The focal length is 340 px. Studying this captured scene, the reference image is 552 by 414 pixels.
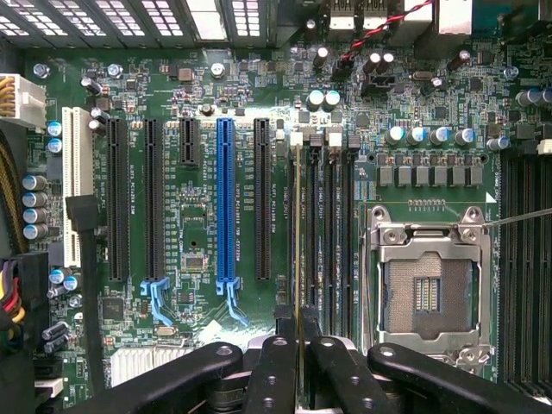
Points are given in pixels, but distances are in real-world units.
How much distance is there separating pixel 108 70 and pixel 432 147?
191mm

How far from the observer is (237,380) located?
9.7cm

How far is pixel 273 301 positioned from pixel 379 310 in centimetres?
6.1

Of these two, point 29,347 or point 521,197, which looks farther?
point 521,197

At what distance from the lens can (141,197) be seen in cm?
19.4

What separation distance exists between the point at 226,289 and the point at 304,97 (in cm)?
11.7

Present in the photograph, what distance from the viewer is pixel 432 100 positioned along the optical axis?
0.643 ft

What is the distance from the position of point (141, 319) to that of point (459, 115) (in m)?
0.220

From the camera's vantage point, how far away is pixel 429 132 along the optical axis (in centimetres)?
19.6

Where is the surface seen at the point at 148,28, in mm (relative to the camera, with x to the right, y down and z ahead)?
(-65, -94, 173)

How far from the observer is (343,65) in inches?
7.08

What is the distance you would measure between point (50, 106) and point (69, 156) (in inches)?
1.51

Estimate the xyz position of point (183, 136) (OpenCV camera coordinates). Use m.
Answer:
(-0.051, -0.041, 0.187)

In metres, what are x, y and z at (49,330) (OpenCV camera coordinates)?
(-0.124, 0.066, 0.185)

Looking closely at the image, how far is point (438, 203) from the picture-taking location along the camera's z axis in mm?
196

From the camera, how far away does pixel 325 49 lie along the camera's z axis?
0.182 metres

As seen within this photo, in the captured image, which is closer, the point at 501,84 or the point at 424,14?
the point at 424,14

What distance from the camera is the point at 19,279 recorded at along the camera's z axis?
172 mm

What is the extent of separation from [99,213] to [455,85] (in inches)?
8.59

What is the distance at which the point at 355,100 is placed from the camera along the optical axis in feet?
0.640

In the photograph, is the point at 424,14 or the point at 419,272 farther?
the point at 419,272
